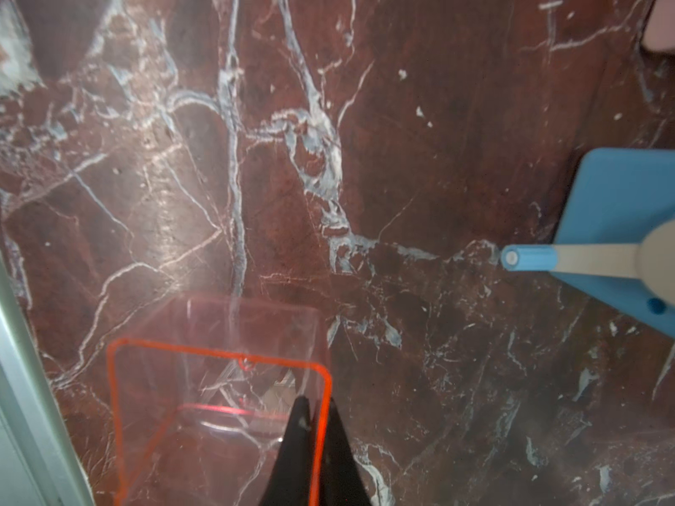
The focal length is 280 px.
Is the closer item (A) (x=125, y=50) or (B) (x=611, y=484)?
(A) (x=125, y=50)

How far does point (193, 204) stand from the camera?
0.365 feet

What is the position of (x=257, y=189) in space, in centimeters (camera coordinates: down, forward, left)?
(-2.4, 11.5, 3.3)

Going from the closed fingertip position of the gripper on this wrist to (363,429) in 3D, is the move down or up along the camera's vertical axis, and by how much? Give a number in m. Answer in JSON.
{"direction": "down", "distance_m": 0.050}

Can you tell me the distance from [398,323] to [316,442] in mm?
87

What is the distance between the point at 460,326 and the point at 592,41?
0.129m

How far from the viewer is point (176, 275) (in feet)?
0.393

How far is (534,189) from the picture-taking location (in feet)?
0.468

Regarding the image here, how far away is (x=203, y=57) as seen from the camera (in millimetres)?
95

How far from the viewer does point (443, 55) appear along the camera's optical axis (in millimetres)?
113

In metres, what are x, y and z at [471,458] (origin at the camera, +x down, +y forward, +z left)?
(0.132, 0.207, -0.091)

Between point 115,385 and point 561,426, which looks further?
point 561,426

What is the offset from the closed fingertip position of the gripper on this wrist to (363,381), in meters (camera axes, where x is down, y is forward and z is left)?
(0.018, 0.068, -0.022)

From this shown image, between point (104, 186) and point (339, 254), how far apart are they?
0.324ft

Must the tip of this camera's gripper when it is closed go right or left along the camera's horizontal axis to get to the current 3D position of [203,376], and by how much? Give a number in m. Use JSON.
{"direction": "left", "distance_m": 0.060}

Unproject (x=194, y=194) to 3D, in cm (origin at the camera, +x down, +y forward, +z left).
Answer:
(-2.2, 11.0, 5.8)

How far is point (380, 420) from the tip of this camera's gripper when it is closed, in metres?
0.099

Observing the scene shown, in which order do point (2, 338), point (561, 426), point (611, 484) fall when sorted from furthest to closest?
point (611, 484), point (561, 426), point (2, 338)

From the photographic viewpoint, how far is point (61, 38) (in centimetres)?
8.4

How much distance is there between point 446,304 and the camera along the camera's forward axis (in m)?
0.156

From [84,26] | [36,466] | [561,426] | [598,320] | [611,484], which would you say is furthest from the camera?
[611,484]

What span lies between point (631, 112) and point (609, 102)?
0.043ft

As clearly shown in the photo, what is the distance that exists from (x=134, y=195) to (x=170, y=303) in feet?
0.153

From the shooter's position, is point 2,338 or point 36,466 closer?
point 2,338

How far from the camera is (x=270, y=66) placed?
101 mm

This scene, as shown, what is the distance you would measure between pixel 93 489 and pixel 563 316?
28.4 cm

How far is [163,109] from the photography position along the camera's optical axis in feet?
0.321
